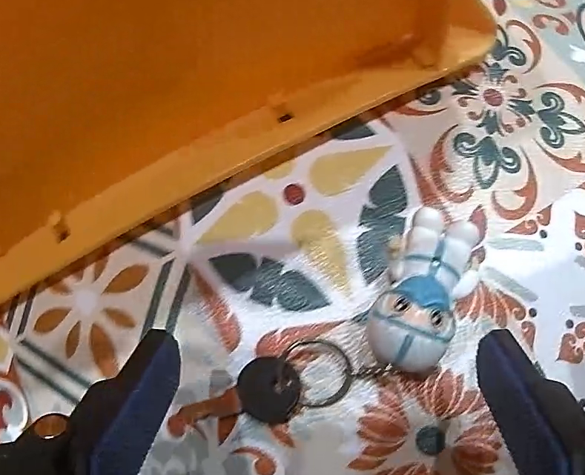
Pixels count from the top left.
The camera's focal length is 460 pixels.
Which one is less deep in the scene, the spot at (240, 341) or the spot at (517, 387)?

spot at (517, 387)

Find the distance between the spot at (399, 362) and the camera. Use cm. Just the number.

12.5

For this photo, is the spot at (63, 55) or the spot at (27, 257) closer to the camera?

spot at (63, 55)

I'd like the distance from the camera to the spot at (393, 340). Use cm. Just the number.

12.3

